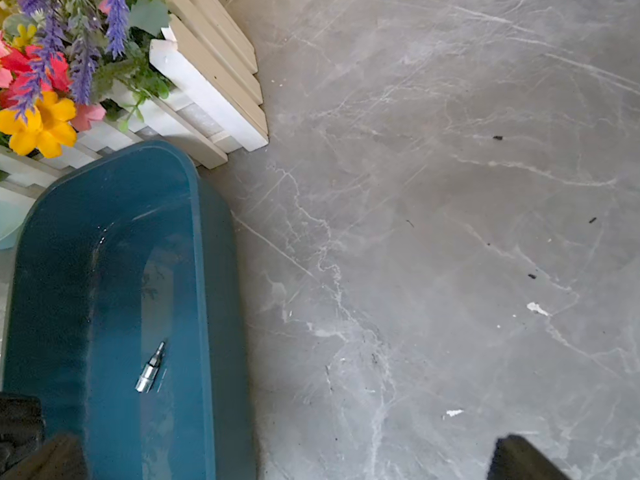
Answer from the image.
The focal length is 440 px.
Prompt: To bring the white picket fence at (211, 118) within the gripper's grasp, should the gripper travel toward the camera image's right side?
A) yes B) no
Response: B

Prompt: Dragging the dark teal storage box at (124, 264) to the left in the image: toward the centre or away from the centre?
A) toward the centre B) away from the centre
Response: B

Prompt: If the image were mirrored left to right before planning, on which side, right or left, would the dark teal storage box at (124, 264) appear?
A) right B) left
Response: A

